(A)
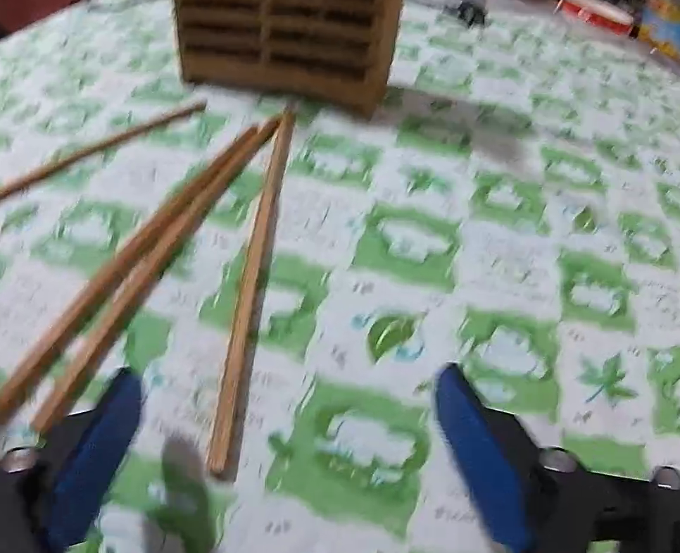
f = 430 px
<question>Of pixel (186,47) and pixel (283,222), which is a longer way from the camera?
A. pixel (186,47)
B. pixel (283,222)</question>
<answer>A</answer>
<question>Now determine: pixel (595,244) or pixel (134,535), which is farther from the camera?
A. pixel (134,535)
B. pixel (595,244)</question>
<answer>B</answer>
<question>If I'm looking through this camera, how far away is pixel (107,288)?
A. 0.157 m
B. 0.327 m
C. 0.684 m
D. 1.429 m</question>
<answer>A</answer>
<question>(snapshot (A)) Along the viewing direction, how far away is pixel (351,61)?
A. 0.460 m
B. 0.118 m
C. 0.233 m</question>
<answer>C</answer>
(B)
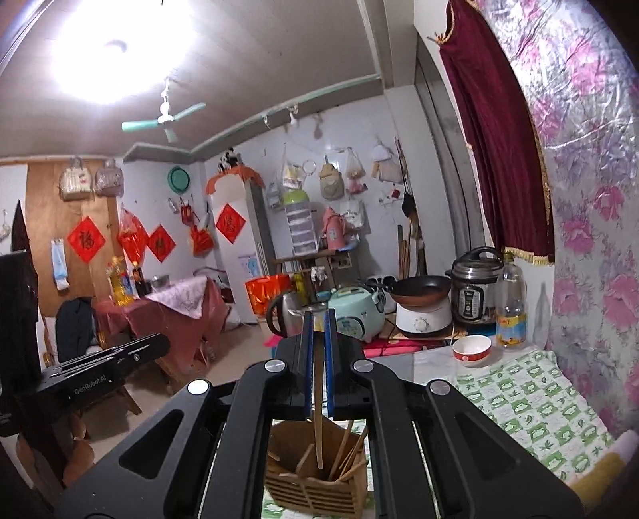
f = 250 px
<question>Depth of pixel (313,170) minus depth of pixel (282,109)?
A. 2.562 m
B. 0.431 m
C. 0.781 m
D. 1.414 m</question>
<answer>B</answer>
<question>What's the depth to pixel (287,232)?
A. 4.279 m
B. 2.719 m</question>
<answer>B</answer>
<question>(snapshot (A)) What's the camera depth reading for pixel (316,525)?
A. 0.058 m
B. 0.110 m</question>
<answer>B</answer>
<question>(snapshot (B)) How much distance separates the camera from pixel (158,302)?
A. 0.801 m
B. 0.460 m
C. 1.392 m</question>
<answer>C</answer>
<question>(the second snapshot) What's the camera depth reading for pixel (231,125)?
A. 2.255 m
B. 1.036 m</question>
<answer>A</answer>
